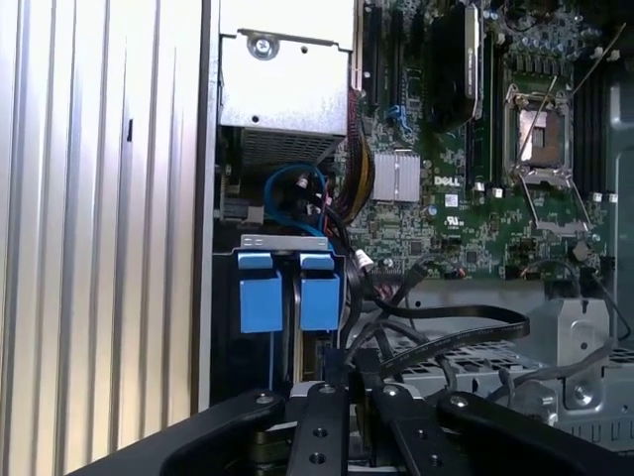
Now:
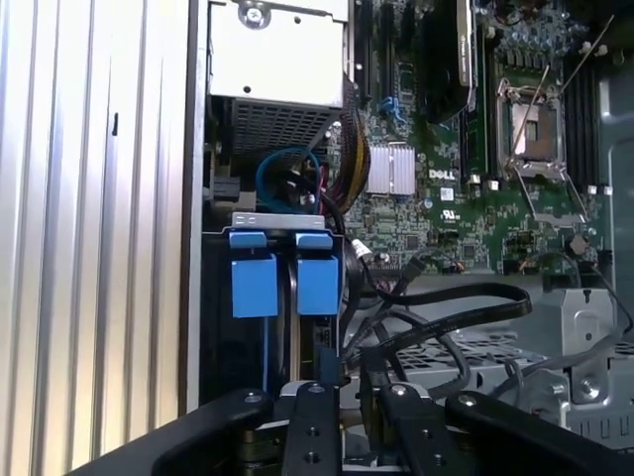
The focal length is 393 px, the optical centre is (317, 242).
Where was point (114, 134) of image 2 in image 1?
[129, 140]
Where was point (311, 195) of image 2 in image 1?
[317, 207]
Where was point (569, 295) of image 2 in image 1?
[566, 305]
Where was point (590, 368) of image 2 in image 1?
[584, 376]
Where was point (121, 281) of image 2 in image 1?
[136, 282]
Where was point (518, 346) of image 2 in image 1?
[516, 351]
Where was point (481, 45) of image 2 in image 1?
[490, 52]
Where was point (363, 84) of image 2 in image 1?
[370, 92]
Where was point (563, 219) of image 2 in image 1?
[565, 228]
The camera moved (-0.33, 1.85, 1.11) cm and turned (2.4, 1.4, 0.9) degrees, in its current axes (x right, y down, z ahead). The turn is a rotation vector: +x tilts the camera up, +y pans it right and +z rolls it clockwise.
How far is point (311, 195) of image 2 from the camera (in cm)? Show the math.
Match in image 1: (317, 207)
Lens distortion: small
Without the rotation = (317, 207) rotated by (-2.4, -1.4, -0.9) degrees = (307, 224)
Disparity in y = 224 − 195 = 29 px
Pixels from centre = 224 − 242 = -18 px
Depth = (focal length × move down − pixels from centre × move ahead) ÷ disparity = (393 × 1.85 − (-18) × 1.11) ÷ 29 = (727.05 − (-19.98)) ÷ 29 = 747.03 ÷ 29 = 25.8 cm
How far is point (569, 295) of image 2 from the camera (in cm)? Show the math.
Match in image 1: (566, 305)
Lens distortion: small
Without the rotation = (566, 305) rotated by (-2.4, -1.4, -0.9) degrees = (556, 317)
Disparity in y = 317 − 295 = 22 px
Pixels from centre = 317 − 242 = 75 px
Depth = (focal length × move down − pixels from centre × move ahead) ÷ disparity = (393 × 1.85 − 75 × 1.11) ÷ 22 = (727.05 − 83.25) ÷ 22 = 643.8 ÷ 22 = 29.3 cm
